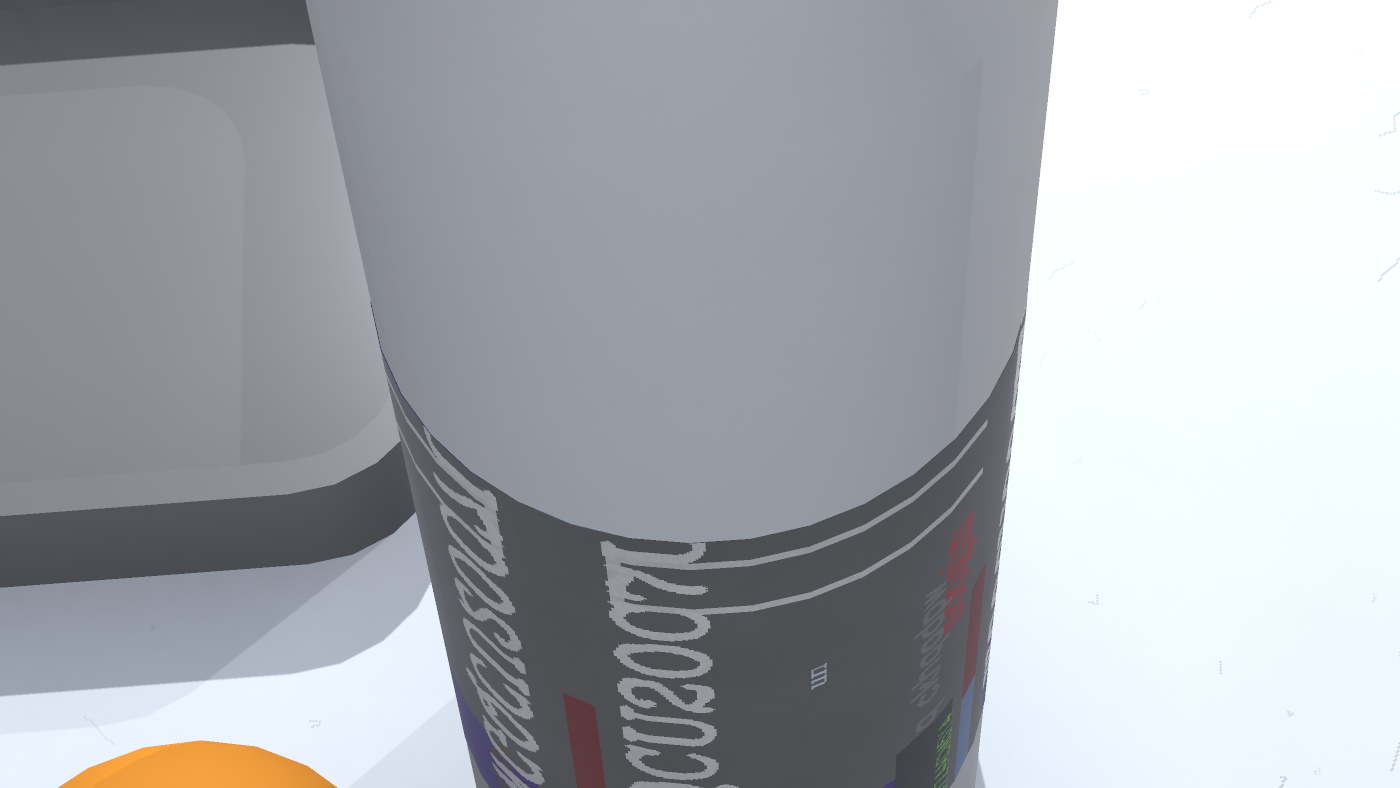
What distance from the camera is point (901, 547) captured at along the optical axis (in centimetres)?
39.9

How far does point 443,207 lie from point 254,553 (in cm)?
23.1

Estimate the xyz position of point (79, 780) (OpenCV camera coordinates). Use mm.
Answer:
(-97, 60, 472)

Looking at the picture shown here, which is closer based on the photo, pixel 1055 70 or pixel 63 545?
pixel 63 545

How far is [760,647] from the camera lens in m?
0.405

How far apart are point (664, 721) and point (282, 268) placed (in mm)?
198

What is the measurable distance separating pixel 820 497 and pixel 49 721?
0.217 metres

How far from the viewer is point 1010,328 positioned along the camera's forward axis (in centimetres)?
38.7

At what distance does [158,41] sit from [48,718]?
15.4 cm

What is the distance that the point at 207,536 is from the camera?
54.8 cm

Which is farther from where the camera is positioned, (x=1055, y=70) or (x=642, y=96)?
(x=1055, y=70)

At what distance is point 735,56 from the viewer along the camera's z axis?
309 mm

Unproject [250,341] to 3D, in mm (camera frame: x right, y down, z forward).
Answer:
(-87, -10, 582)

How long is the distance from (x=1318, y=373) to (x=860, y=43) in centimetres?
28.3

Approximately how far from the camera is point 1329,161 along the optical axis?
60.1 cm

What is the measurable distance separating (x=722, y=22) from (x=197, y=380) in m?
0.290

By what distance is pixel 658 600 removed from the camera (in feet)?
1.292

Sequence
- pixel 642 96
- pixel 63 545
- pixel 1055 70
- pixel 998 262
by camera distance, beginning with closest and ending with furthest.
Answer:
pixel 642 96, pixel 998 262, pixel 63 545, pixel 1055 70

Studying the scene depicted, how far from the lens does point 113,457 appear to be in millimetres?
569

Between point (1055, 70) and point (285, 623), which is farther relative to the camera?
point (1055, 70)

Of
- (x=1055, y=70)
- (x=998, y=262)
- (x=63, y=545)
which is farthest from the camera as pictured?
(x=1055, y=70)

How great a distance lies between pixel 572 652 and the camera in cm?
41.4

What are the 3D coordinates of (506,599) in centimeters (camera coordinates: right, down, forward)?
(-2.6, 2.8, 41.2)
